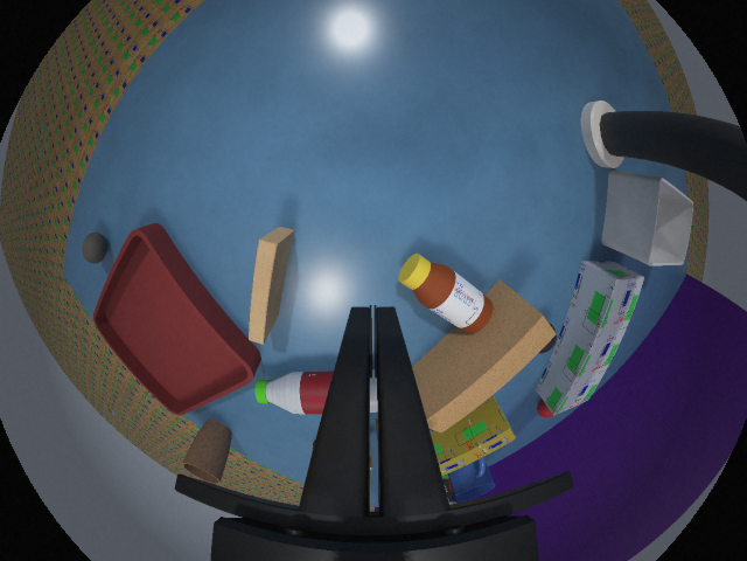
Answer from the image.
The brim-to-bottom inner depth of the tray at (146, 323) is 2.6 centimetres.
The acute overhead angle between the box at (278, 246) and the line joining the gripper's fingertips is 72°.
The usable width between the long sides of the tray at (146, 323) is 20.8 centimetres.
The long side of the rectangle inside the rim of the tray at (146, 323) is 23.4 centimetres.
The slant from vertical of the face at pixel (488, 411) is 0°.
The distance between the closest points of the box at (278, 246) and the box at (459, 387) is 16.7 centimetres.
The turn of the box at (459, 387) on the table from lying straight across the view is 51°.
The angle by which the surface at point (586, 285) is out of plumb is 0°.
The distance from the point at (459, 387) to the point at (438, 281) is 10.3 centimetres.
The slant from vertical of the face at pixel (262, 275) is 90°.
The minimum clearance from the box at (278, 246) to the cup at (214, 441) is 27.1 centimetres.
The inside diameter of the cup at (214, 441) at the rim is 6.4 centimetres.
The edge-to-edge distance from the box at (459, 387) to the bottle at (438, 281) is 0.4 centimetres.
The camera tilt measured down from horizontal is 67°.
